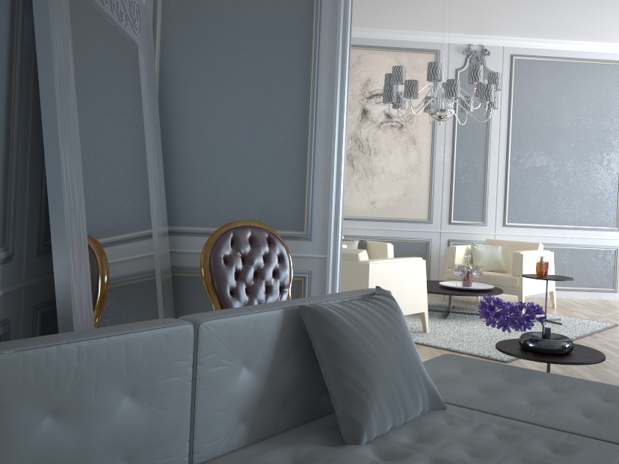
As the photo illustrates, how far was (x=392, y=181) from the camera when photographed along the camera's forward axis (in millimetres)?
6947

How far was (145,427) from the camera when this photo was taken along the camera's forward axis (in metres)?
1.34

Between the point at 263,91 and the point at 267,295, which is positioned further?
the point at 263,91

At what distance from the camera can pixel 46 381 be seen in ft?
3.83

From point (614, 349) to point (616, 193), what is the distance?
3013 millimetres

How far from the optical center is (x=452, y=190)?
274 inches

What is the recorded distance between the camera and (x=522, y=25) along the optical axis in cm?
637

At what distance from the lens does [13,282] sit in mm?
1874

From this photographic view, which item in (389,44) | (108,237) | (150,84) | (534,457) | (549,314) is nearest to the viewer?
(534,457)

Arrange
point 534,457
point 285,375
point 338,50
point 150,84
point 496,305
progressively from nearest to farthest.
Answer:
point 534,457 < point 285,375 < point 496,305 < point 150,84 < point 338,50

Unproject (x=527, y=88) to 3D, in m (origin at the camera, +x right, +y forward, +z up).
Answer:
(2.33, 6.93, 1.53)

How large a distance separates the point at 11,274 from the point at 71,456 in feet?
2.63

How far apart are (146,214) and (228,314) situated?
1.43 meters

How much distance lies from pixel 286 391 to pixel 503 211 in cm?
575

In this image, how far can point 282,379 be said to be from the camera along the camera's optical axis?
5.47 ft

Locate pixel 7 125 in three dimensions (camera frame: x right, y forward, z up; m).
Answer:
(-0.80, 1.78, 0.28)

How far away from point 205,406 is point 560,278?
4.54 metres

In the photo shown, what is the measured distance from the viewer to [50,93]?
1.76 meters

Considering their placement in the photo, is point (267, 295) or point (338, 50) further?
point (338, 50)

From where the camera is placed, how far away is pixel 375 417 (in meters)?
1.62

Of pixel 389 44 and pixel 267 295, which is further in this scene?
pixel 389 44

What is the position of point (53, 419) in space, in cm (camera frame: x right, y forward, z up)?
(-45, 120, -33)

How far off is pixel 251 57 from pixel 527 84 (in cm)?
456
